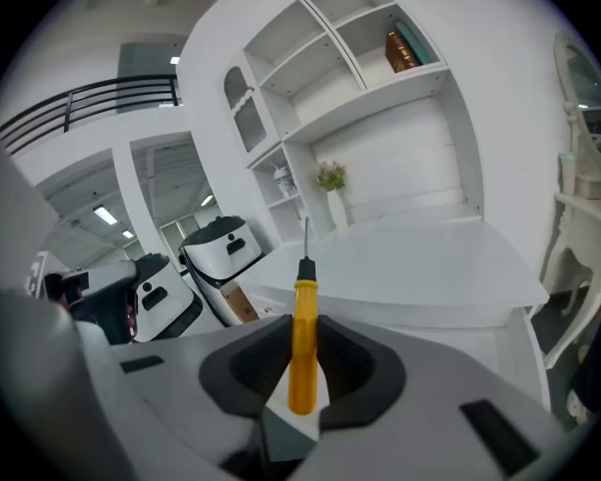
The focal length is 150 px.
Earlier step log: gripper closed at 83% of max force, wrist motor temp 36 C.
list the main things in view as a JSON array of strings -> ["screwdriver", "gripper", "desk", "shelves", "books", "vase with flowers", "mirror", "railing"]
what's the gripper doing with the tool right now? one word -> Holding
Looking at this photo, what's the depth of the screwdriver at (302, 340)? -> 0.097 m
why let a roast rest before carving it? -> Resting lets the juices settle back into the meat so fewer run out when you cut it.
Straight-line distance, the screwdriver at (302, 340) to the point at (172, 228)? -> 6.680 m
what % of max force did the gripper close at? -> 83% of max force
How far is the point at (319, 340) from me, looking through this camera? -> 0.096 m
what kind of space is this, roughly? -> Indoor room with white furniture
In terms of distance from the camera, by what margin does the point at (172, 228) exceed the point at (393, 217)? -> 4.056 m
